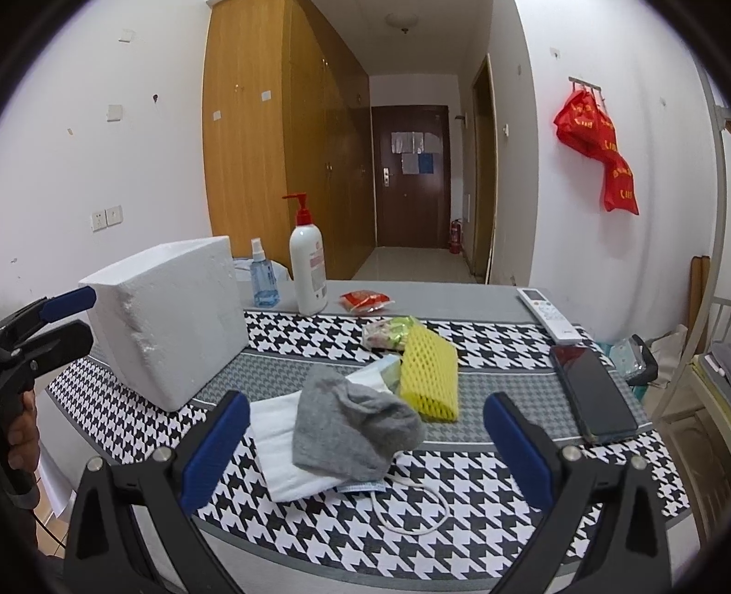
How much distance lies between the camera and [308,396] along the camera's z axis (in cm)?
19.1

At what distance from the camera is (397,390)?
0.257m

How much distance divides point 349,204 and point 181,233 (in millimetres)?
1644

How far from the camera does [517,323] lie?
404 millimetres

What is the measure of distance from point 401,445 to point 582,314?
1564mm

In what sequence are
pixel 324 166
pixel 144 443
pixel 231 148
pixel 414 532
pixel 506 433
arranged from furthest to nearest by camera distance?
pixel 324 166
pixel 231 148
pixel 144 443
pixel 414 532
pixel 506 433

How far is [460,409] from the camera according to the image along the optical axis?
10.09 inches

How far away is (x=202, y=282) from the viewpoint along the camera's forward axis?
0.965 ft

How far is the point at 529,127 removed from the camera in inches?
40.85

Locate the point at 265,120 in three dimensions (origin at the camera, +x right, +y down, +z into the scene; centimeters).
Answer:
(-55.3, -99.0, 127.5)

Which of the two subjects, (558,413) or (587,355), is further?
(587,355)

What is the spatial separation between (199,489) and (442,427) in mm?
226

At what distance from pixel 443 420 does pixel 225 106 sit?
1.868 meters

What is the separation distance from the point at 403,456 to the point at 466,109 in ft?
11.680

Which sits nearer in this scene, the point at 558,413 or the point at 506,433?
the point at 506,433

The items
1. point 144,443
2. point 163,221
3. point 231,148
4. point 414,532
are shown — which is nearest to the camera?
point 414,532

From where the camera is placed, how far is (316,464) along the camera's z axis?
0.161m

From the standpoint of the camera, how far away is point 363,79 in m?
2.814

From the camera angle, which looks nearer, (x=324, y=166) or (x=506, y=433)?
(x=506, y=433)

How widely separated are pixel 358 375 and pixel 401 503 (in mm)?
120

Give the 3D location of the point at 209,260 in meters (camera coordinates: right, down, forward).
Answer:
(-0.187, -0.046, 0.301)

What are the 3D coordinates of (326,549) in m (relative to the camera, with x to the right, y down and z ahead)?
(-0.027, 0.171, 0.133)

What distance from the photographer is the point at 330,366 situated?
339mm
